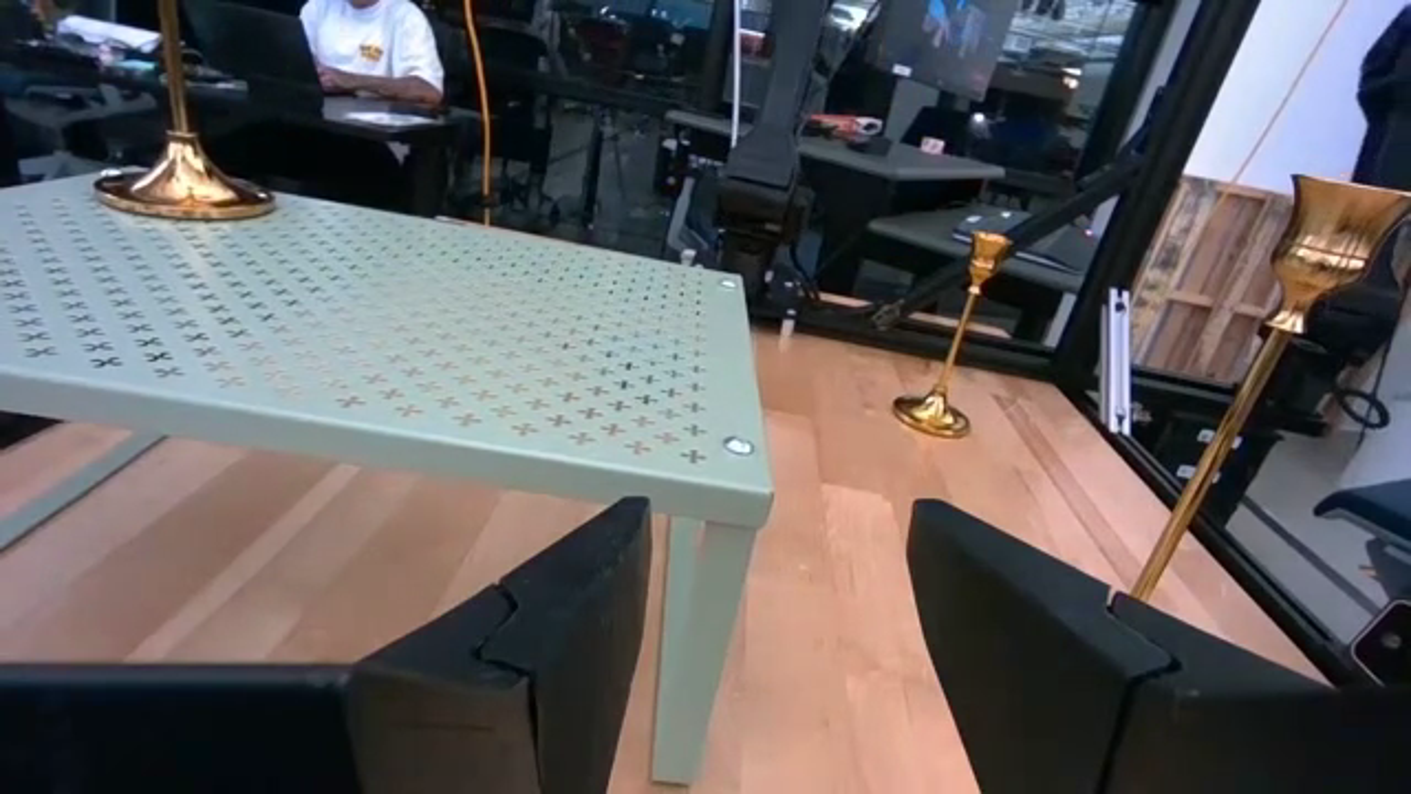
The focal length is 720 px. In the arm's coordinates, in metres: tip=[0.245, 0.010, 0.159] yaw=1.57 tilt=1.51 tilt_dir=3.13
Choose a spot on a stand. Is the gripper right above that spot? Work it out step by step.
Stand: pixel (397, 331)
Where the gripper would land: below the picture
Error right in the picture ≈ -0.115 m
Error up in the picture ≈ 0.145 m
Picture right, in the arm's axes = (cos(yaw), sin(yaw)) = (cos(1.57), sin(1.57)) = (0.001, 1.000)
Picture up, in the arm's axes = (-sin(yaw), cos(yaw)) = (-1.000, 0.001)
Move = error right * picture right + error up * picture up = -0.115 * (0.001, 1.000) + 0.145 * (-1.000, 0.001) = (-0.145, -0.115) m
Target = tip + move = (0.245, 0.010) + (-0.145, -0.115) = (0.100, -0.105) m
Distance to move = sqrt((-0.145)^2 + (-0.115)^2) = 0.185 m
Lined up (within 0.02 m)? 0.185 >= 0.02, so no
